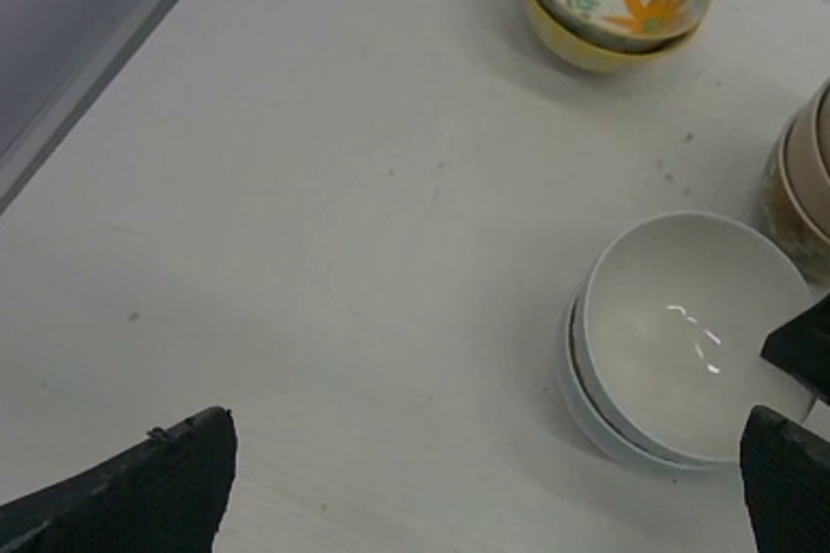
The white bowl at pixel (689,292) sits 0.296 meters from the gripper's fingertips.
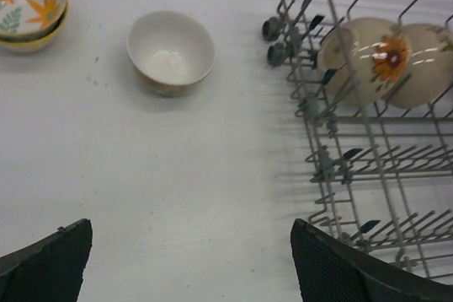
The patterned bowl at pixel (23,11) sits 0.432 meters from the gripper's fingertips.
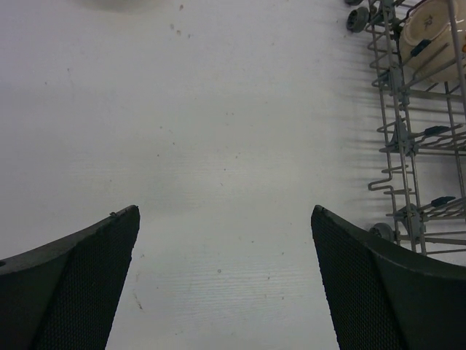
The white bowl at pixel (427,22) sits 0.389 meters from the gripper's fingertips.
